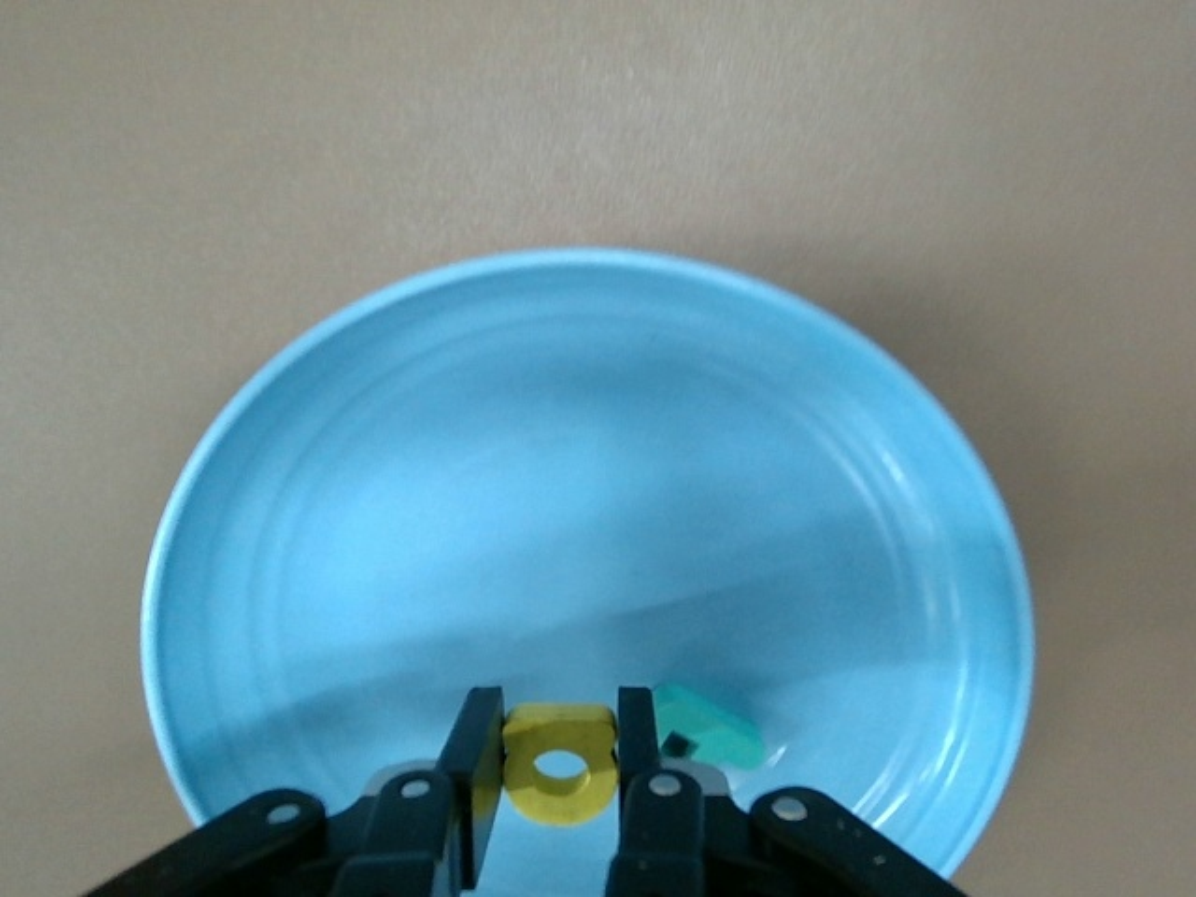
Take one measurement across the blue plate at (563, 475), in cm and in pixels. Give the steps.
True size ≈ 18.0 cm
Opposite edges: (163, 519), (1024, 577)
Size in pixels = √((1024 - 163)² + (577 - 519)²) = 863 px
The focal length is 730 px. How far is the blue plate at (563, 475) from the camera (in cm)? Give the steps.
Distance = focal length × true size / size in pixels = 730 × 18.0 / 863 = 15.2 cm
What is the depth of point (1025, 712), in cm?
15.8
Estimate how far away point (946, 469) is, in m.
0.149
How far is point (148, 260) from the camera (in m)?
0.162
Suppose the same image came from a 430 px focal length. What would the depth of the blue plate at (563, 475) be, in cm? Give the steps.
Distance = focal length × true size / size in pixels = 430 × 18.0 / 863 = 9.0 cm
